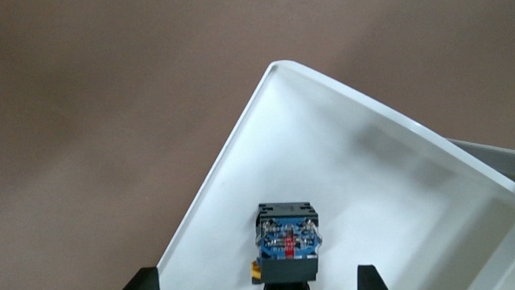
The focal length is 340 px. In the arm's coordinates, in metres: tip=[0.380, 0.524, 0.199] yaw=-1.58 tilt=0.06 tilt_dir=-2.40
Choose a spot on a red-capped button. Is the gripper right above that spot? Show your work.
Red-capped button: pixel (288, 266)
Spot straight below the gripper: (258, 254)
Error right in the picture ≈ 0.016 m
Error up in the picture ≈ -0.007 m
Picture right, in the arm's axes = (cos(yaw), sin(yaw)) = (cos(-1.58), sin(-1.58)) = (-0.009, -1.000)
Picture up, in the arm's axes = (-sin(yaw), cos(yaw)) = (1.000, -0.009)
Move = error right · picture right + error up · picture up = 0.016 · (-0.009, -1.000) + (-0.007) · (1.000, -0.009) = (-0.007, -0.016) m
New position = tip + move = (0.380, 0.524) + (-0.007, -0.016) = (0.373, 0.508) m
Distance to move = √((-0.007)² + (-0.016)²) = 0.017 m
Lined up (within 0.02 m)? 0.017 < 0.02, so yes
